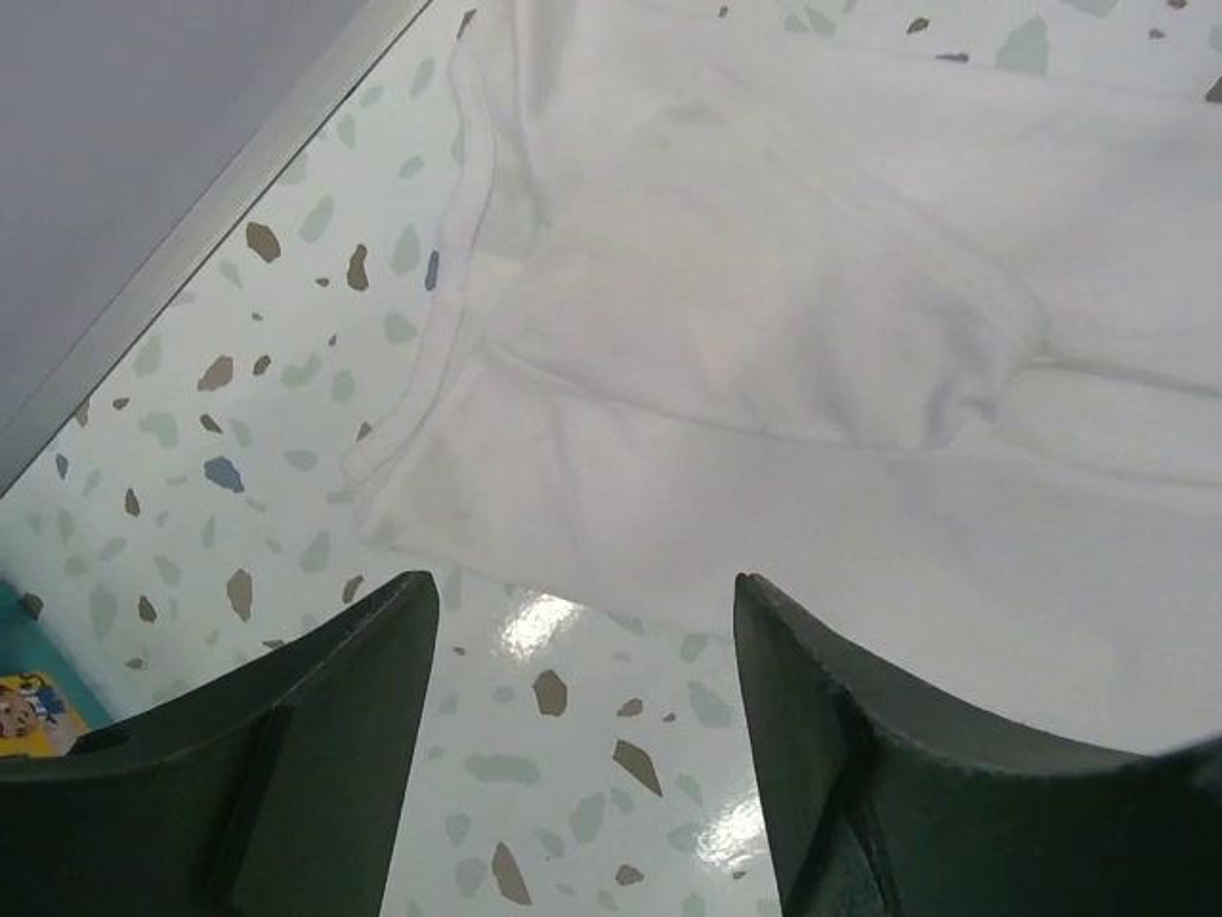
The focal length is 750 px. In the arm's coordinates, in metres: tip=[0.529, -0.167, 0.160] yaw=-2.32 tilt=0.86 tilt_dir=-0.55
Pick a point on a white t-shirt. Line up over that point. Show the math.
White t-shirt: at (802, 344)
Spot straight below the gripper: (678, 526)
Gap right in the picture ≈ 0.047 m
Gap up in the picture ≈ 0.070 m
Picture right, in the arm's axes = (cos(yaw), sin(yaw)) = (cos(-2.32), sin(-2.32)) = (-0.681, -0.732)
Picture up, in the arm's axes = (-sin(yaw), cos(yaw)) = (0.732, -0.681)
Move = gap right × picture right + gap up × picture up = 0.047 × (-0.681, -0.732) + 0.070 × (0.732, -0.681) = (0.019, -0.082) m
New position = tip + move = (0.529, -0.167) + (0.019, -0.082) = (0.548, -0.249) m
Length of the move = √(0.019² + (-0.082)²) = 0.084 m
Lined up already (within 0.02 m)? 0.084 ≥ 0.02, so no
